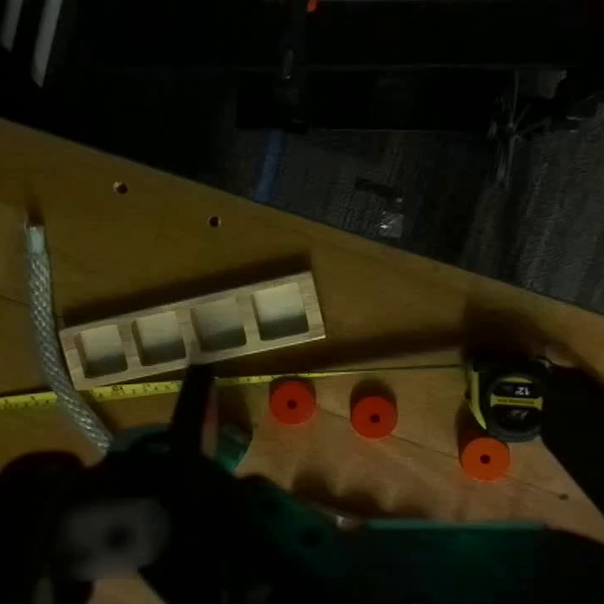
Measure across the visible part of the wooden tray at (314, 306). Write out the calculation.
Actual size ≈ 22.6 cm
Edge pixels: (64, 362), (319, 304)
Size in the image = √((319 - 64)² + (362 - 304)²) = 262 px
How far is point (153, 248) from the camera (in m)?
0.512
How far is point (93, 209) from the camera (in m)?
0.517
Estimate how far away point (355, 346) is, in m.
0.493
